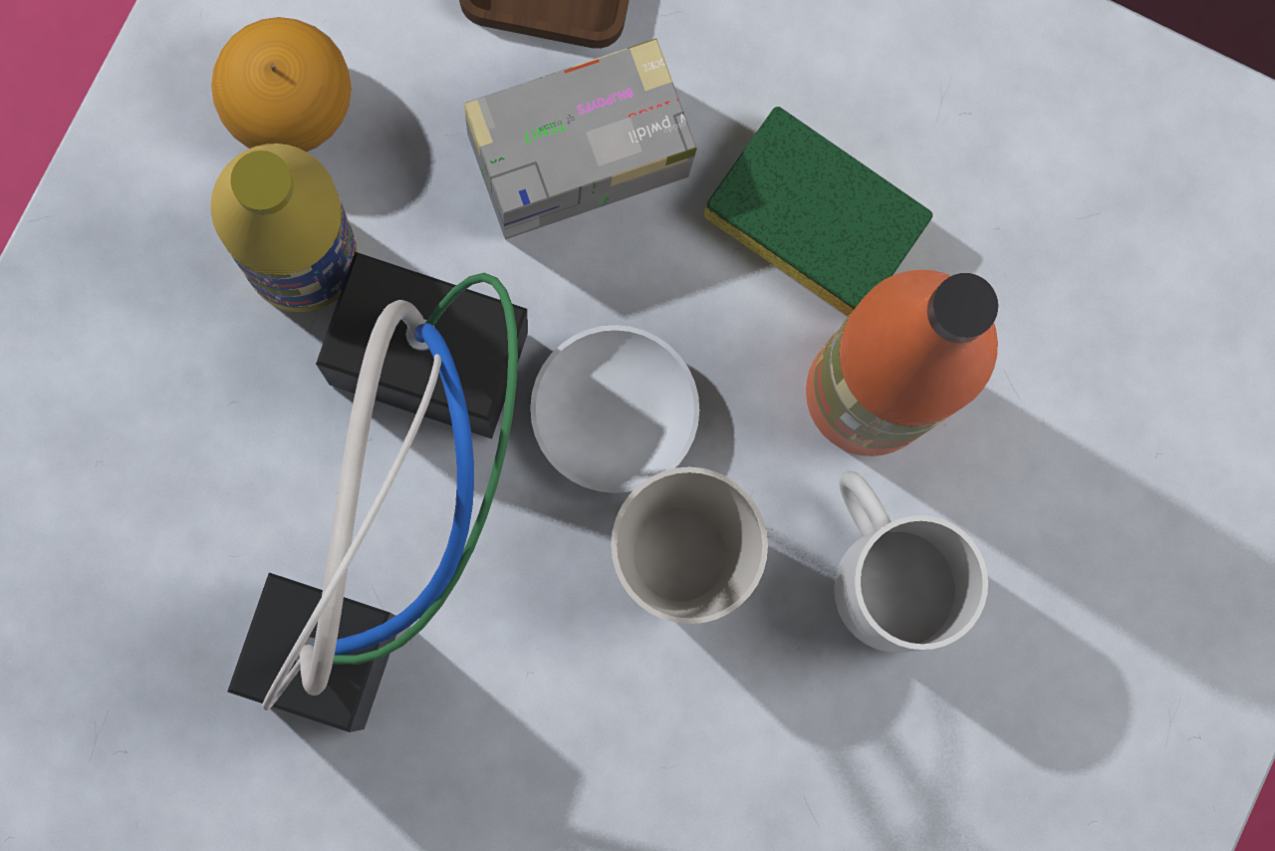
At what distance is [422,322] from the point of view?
1.231m

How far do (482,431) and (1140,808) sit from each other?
436mm

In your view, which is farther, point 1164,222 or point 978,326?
point 1164,222

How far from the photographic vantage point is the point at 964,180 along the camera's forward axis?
1.369 m

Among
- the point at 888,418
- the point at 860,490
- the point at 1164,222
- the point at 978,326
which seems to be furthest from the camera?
the point at 1164,222

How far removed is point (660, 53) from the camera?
1294 mm

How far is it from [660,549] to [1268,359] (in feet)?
1.240

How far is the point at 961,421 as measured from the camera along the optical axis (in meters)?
1.352

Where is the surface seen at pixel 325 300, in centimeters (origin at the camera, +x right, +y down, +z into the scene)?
(-18.0, -7.2, 132.6)

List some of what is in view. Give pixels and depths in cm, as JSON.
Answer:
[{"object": "sponge", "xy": [816, 211], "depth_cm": 132.9}, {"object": "box", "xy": [580, 139], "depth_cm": 128.6}]

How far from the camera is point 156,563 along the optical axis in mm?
1321

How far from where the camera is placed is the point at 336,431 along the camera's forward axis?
133.4 centimetres

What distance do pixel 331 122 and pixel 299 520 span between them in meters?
0.229

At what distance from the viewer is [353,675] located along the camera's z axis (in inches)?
47.54

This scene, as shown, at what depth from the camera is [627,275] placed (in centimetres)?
135.3

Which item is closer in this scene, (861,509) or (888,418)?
(888,418)

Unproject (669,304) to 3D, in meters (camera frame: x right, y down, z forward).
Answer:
(0.019, -0.071, 1.352)

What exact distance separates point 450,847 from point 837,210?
42.6 centimetres
